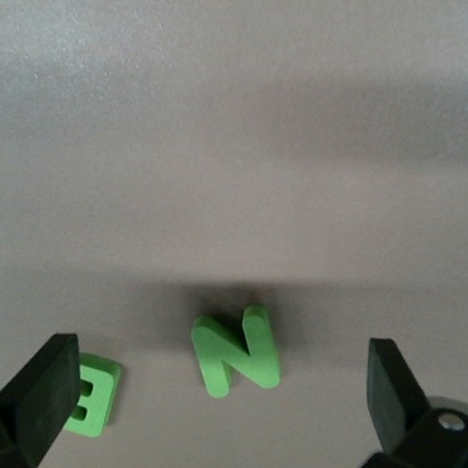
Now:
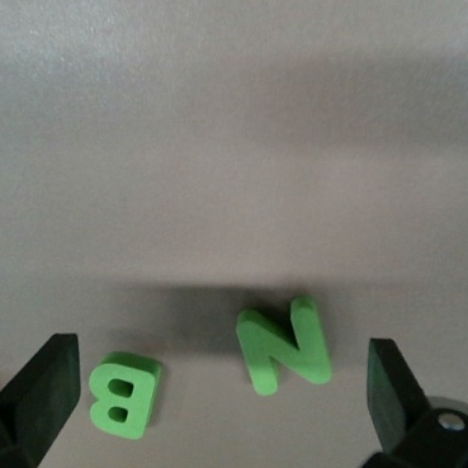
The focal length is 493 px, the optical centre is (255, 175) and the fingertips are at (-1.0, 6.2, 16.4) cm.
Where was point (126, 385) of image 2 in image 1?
[86, 385]
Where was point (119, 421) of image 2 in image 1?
[79, 419]
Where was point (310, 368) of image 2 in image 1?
[259, 373]
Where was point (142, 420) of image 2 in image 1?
[101, 418]
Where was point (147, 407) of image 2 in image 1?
[106, 406]
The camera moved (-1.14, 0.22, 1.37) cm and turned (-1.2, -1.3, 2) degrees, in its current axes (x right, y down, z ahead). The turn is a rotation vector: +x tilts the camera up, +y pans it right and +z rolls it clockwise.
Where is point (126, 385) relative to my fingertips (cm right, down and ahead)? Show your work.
In image 1: (86, 385)
Lens distortion: small
With the camera's turn undone = (86, 385) rotated by (1.2, 1.3, -2) degrees = (107, 377)
Shift in x = 107 - 126 = -19 px
Pixels from centre = 107 - 255 = -148 px
Depth = (focal length * move right - pixels from centre * move ahead) / shift = (493 * (-1.14) - (-148) * 1.37) / (-19) = (-562.02 - (-202.76)) / (-19) = -359.26 / (-19) = 18.9 cm
Right of the camera = (x - centre x) * depth / focal length = (126 - 255) * 18.9 / 493 = -4.9 cm
Down from the camera = (y - centre y) * depth / focal length = (385 - 175) * 18.9 / 493 = 8.1 cm
From the fingertips = (right, down, depth) - fingertips = (-4.9, 8.1, 18.9) - (-1.0, 6.2, 16.4) = (-3.9, 1.9, 2.5) cm
Would closing now pinch that exact spot? no
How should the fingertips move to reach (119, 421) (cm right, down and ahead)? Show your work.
In image 1: (79, 419)
Lens distortion: small
With the camera's turn undone = (79, 419) rotated by (1.2, 1.3, -2) degrees = (101, 410)
Shift in x = 101 - 119 = -18 px
Pixels from centre = 101 - 255 = -154 px
Depth = (focal length * move right - pixels from centre * move ahead) / shift = (493 * (-1.14) - (-154) * 1.37) / (-18) = (-562.02 - (-210.98)) / (-18) = -351.04 / (-18) = 19.5 cm
Right of the camera = (x - centre x) * depth / focal length = (119 - 255) * 19.5 / 493 = -5.4 cm
Down from the camera = (y - centre y) * depth / focal length = (421 - 175) * 19.5 / 493 = 9.7 cm
From the fingertips = (right, down, depth) - fingertips = (-5.4, 9.7, 19.5) - (-1.0, 6.2, 16.4) = (-4.4, 3.5, 3.1) cm
Would closing now pinch that exact spot? no
